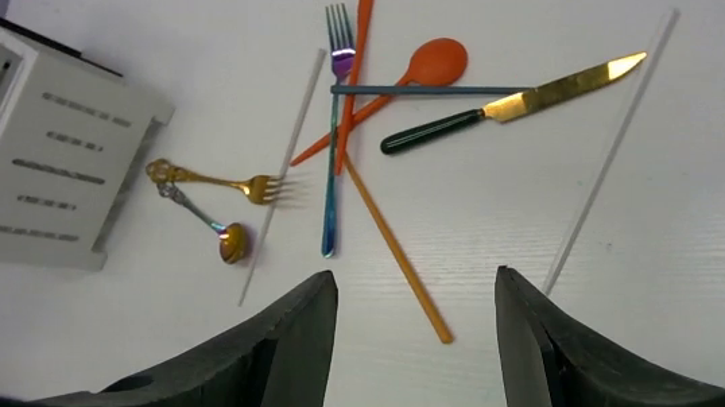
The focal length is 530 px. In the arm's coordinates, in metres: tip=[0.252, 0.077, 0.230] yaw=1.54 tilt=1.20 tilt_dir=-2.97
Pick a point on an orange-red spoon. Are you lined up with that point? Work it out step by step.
Orange-red spoon: pixel (438, 62)
Spot straight below the gripper: (581, 322)
Error right in the image ≈ -0.085 m
Error up in the image ≈ 0.191 m
Image right, in the arm's axes = (cos(yaw), sin(yaw)) = (cos(1.54), sin(1.54)) = (0.031, 1.000)
Image up, in the arm's axes = (-sin(yaw), cos(yaw)) = (-1.000, 0.031)
Move = error right * image right + error up * image up = -0.085 * (0.031, 1.000) + 0.191 * (-1.000, 0.031) = (-0.194, -0.079) m
Goal = tip + move = (0.252, 0.077) + (-0.194, -0.079) = (0.058, -0.002) m
Distance to move = sqrt((-0.194)^2 + (-0.079)^2) = 0.209 m
Lined up (within 0.02 m)? 0.209 >= 0.02, so no
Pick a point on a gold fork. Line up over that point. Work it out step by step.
Gold fork: pixel (262, 190)
Spot straight below the gripper: (581, 322)
Error right in the image ≈ -0.259 m
Error up in the image ≈ 0.121 m
Image right, in the arm's axes = (cos(yaw), sin(yaw)) = (cos(1.54), sin(1.54)) = (0.031, 1.000)
Image up, in the arm's axes = (-sin(yaw), cos(yaw)) = (-1.000, 0.031)
Move = error right * image right + error up * image up = -0.259 * (0.031, 1.000) + 0.121 * (-1.000, 0.031) = (-0.129, -0.255) m
Goal = tip + move = (0.252, 0.077) + (-0.129, -0.255) = (0.123, -0.178) m
Distance to move = sqrt((-0.129)^2 + (-0.255)^2) = 0.286 m
Lined up before moving (within 0.02 m)? 0.286 >= 0.02, so no
